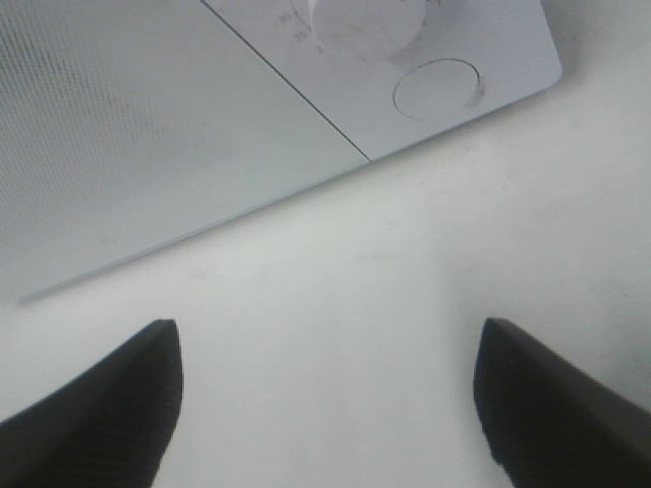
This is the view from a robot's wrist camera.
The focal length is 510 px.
Is the width of the round button shorter than 1.7 cm?
[a] No
[b] Yes
a

Could you work out how the knob seen at (366, 26) must move to reach the round button seen at (435, 89), in terms of the camera's left/right, up/down and forward/back?
[a] left: 3.3 cm, then down: 0.6 cm, then forward: 5.0 cm
[b] right: 3.3 cm, then down: 0.6 cm, then forward: 5.0 cm
b

